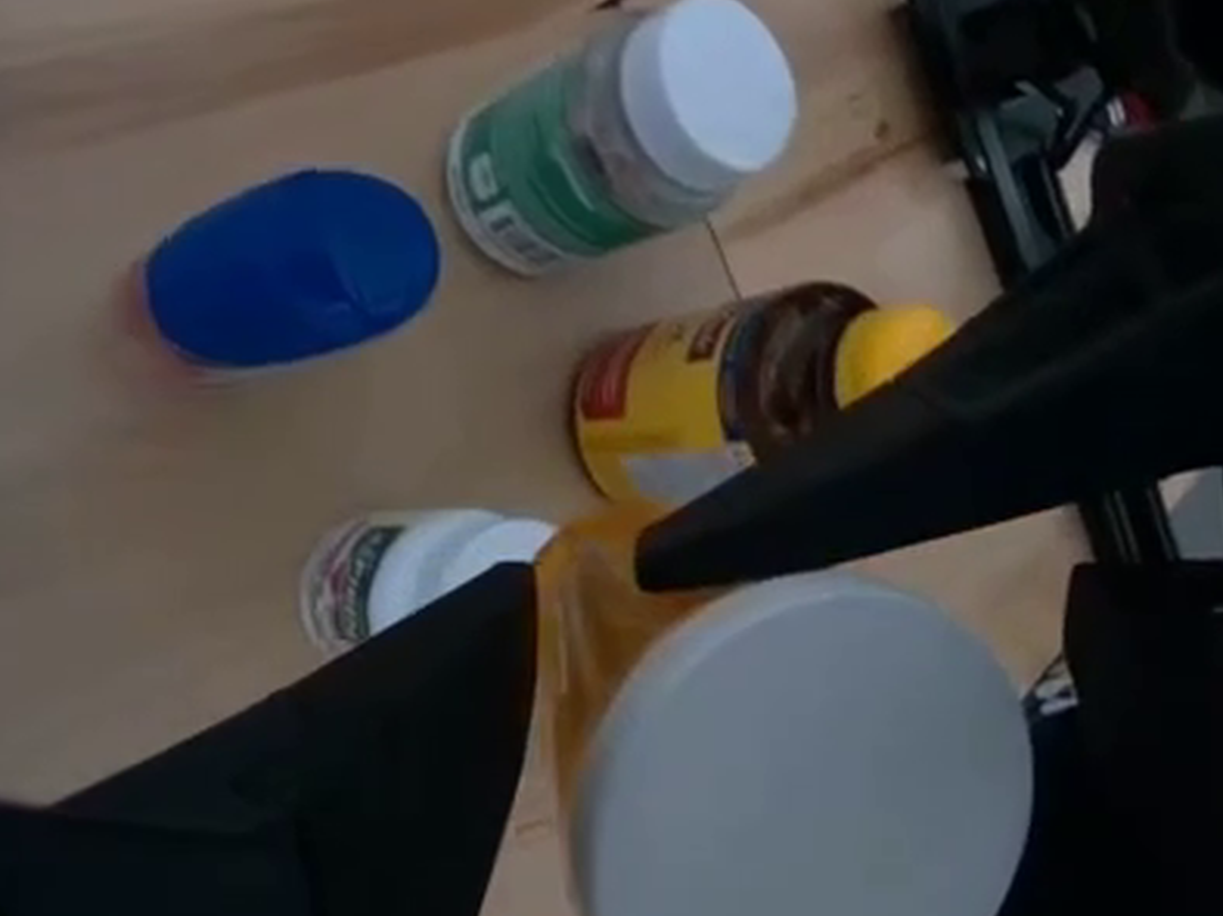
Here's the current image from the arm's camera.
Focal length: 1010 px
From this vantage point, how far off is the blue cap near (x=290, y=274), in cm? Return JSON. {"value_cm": 21.3}
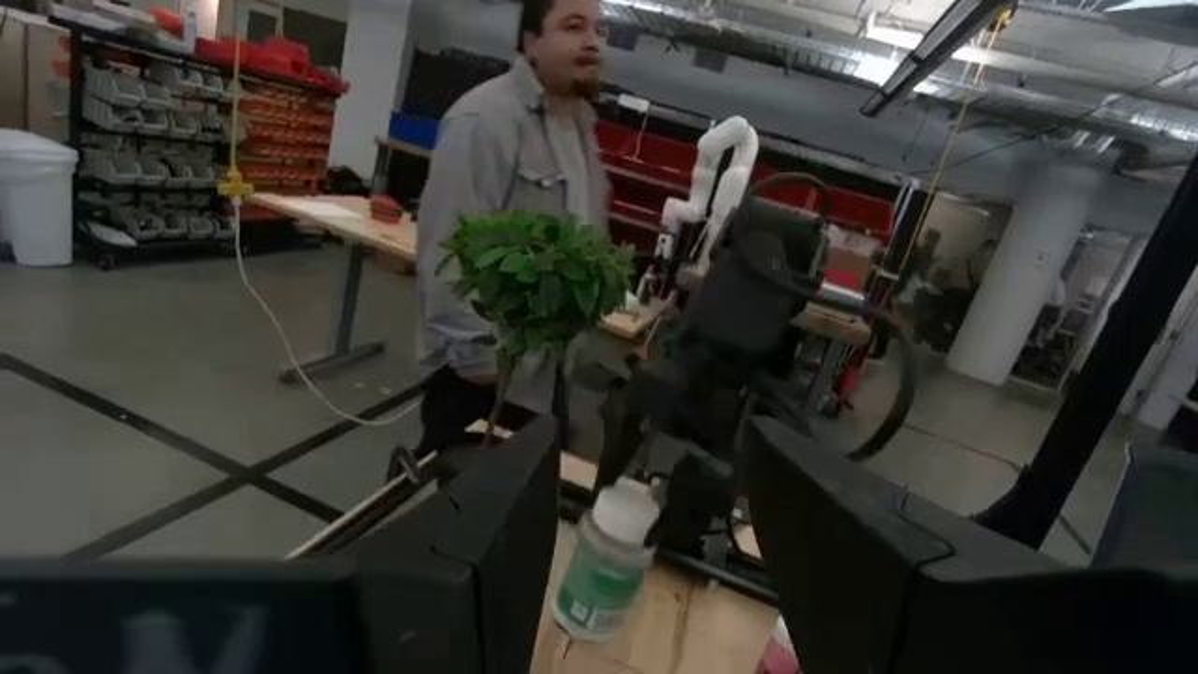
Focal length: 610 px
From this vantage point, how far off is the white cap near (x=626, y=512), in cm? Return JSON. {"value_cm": 45.5}
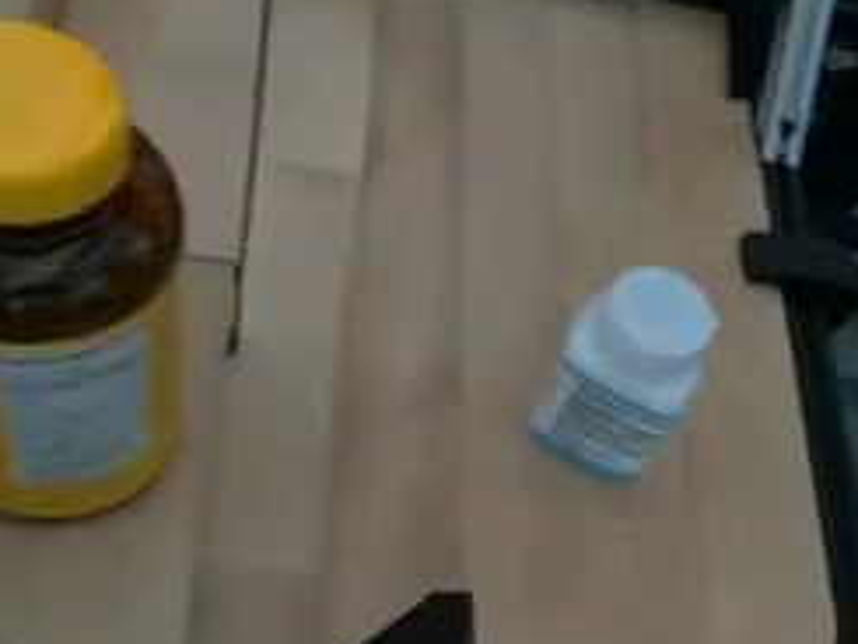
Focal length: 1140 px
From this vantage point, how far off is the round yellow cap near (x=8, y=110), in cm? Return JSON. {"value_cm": 23.5}
